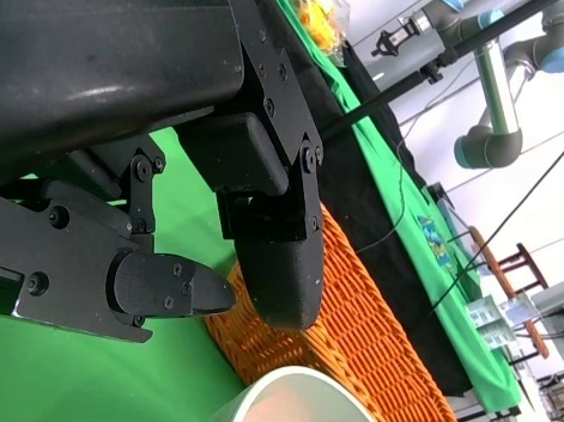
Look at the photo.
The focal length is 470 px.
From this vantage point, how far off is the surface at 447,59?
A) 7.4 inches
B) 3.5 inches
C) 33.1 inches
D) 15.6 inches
C
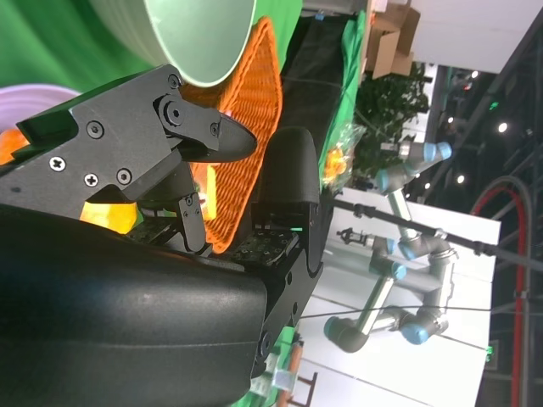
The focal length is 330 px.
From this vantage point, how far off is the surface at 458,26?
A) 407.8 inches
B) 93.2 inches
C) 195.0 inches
B
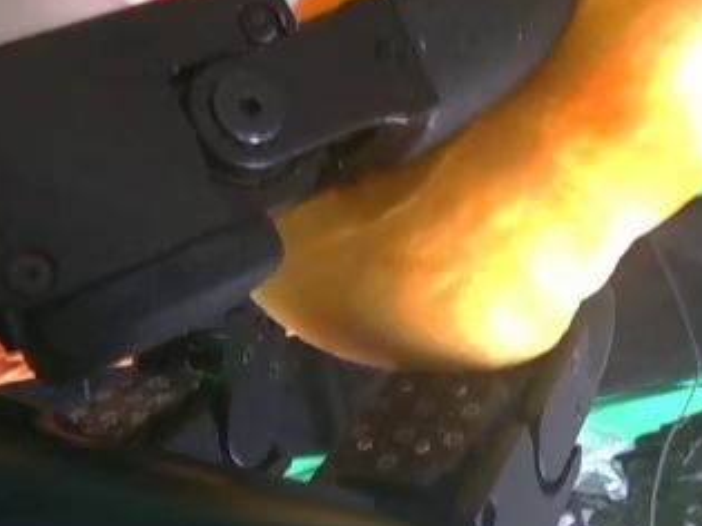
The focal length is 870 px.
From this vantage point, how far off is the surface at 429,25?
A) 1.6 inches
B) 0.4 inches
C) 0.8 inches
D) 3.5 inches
D
